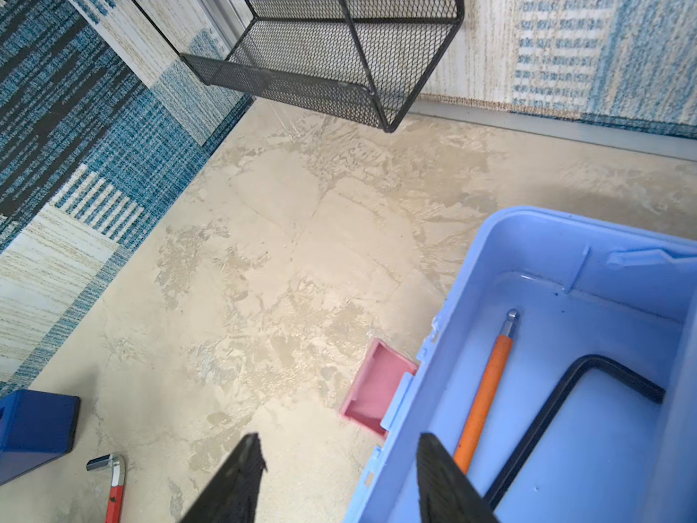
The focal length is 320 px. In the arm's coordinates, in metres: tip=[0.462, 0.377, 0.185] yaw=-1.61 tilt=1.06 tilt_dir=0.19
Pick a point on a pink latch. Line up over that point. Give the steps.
Pink latch: pixel (373, 387)
Where the gripper would land: (424, 470)
Error right in the picture: about -0.014 m
Error up in the picture: about 0.039 m
Picture right, in the arm's axes = (cos(yaw), sin(yaw)) = (cos(-1.61), sin(-1.61)) = (-0.039, -0.999)
Picture up, in the arm's axes = (-sin(yaw), cos(yaw)) = (0.999, -0.039)
Move = error right * picture right + error up * picture up = -0.014 * (-0.039, -0.999) + 0.039 * (0.999, -0.039) = (0.040, 0.012) m
New position = tip + move = (0.462, 0.377) + (0.040, 0.012) = (0.502, 0.389) m
Distance to move = sqrt(0.040^2 + 0.012^2) = 0.042 m
Lined up before moving (within 0.02 m)? 0.042 >= 0.02, so no
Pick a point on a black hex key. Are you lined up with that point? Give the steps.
Black hex key: pixel (542, 416)
Where the gripper would land: (424, 470)
Error right in the picture: about 0.080 m
Error up in the picture: about 0.026 m
Picture right, in the arm's axes = (cos(yaw), sin(yaw)) = (cos(-1.61), sin(-1.61)) = (-0.039, -0.999)
Picture up, in the arm's axes = (-sin(yaw), cos(yaw)) = (0.999, -0.039)
Move = error right * picture right + error up * picture up = 0.080 * (-0.039, -0.999) + 0.026 * (0.999, -0.039) = (0.023, -0.081) m
New position = tip + move = (0.462, 0.377) + (0.023, -0.081) = (0.485, 0.296) m
Distance to move = sqrt(0.023^2 + (-0.081)^2) = 0.084 m
Lined up (within 0.02 m)? 0.084 >= 0.02, so no
